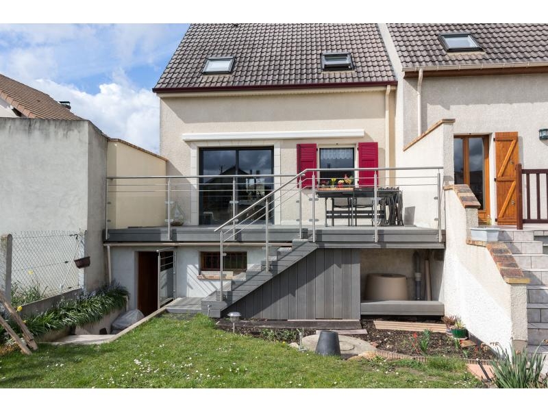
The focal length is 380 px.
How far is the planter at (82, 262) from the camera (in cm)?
722.3
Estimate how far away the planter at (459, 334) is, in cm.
595.7
